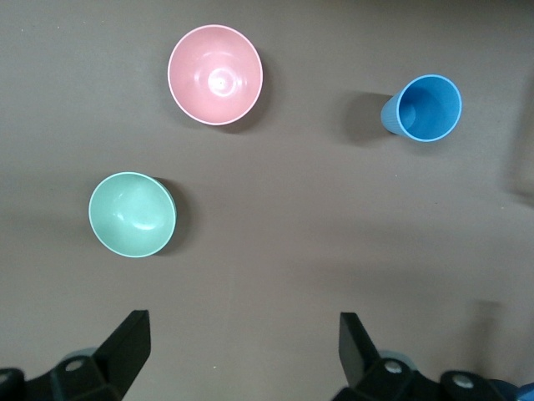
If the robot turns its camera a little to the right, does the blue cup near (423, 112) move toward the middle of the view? yes
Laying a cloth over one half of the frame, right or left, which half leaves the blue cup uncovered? left
